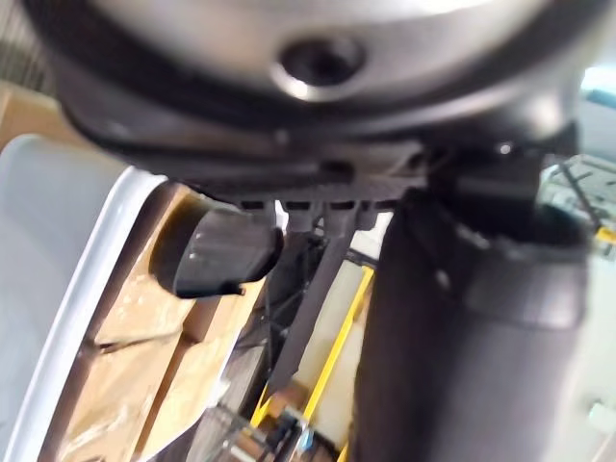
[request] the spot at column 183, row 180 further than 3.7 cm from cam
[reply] yes
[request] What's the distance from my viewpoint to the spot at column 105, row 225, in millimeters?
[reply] 308 mm
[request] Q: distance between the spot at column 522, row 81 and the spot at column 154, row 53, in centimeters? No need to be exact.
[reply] 6 cm
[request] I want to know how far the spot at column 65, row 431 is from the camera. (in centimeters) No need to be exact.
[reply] 39 cm
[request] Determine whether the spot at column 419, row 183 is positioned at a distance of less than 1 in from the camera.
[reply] no
